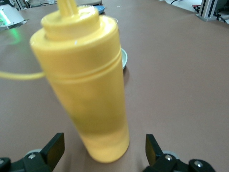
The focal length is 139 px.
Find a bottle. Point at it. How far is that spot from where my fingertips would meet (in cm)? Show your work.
Where the fingertips would meet: pixel (106, 137), depth ~ 16.4 cm
Bottle: pixel (84, 82), depth ~ 9.1 cm
Forward = object depth - fingertip depth = 9.1 - 16.4 = -7.3 cm
Right of the fingertips ~ -1.0 cm
Down from the fingertips ~ -6.2 cm
Total distance = sqrt(forward**2 + right**2 + down**2) = sqrt((-7.3)**2 + (-1.0)**2 + (-6.2)**2) = 9.6 cm
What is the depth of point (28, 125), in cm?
24.6
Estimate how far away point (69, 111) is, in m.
0.115
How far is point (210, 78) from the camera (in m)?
0.284
